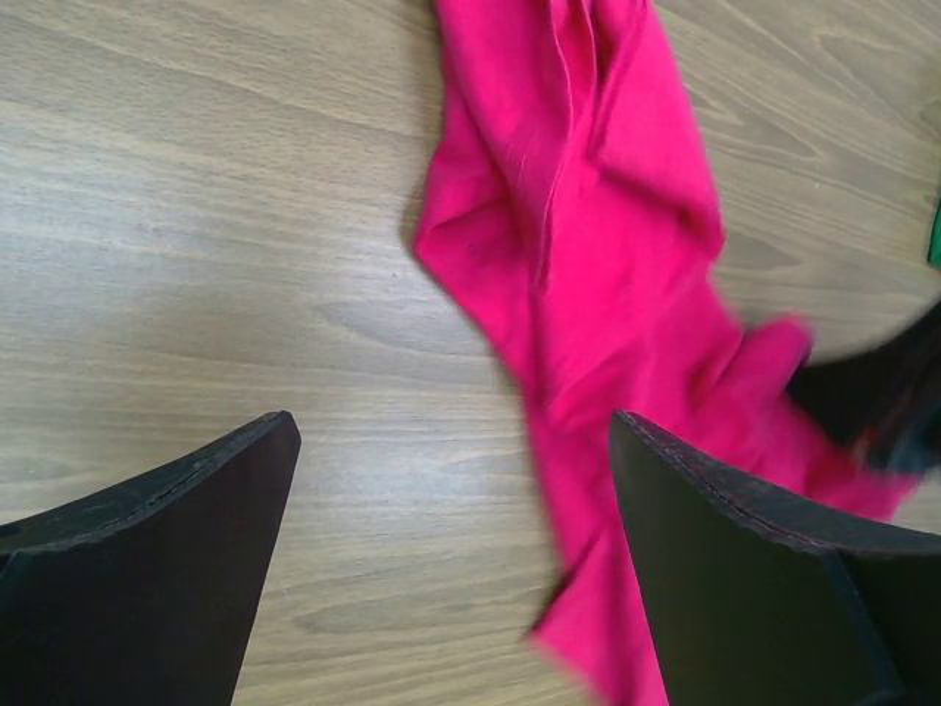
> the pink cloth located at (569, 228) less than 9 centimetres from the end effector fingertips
No
